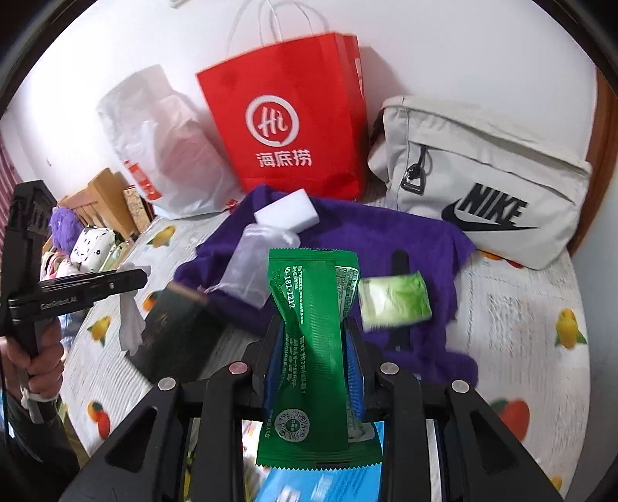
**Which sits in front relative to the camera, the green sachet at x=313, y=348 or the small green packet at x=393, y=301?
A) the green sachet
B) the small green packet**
A) the green sachet

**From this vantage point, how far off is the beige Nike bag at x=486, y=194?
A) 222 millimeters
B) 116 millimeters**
A) 222 millimeters

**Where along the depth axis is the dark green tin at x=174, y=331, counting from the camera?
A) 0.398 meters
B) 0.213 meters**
B) 0.213 meters

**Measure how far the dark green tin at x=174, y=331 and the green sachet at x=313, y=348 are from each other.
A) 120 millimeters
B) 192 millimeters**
B) 192 millimeters

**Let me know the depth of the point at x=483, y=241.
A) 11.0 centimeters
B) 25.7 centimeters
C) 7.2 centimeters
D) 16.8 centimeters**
B) 25.7 centimeters

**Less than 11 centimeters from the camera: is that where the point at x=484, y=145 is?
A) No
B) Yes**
A) No

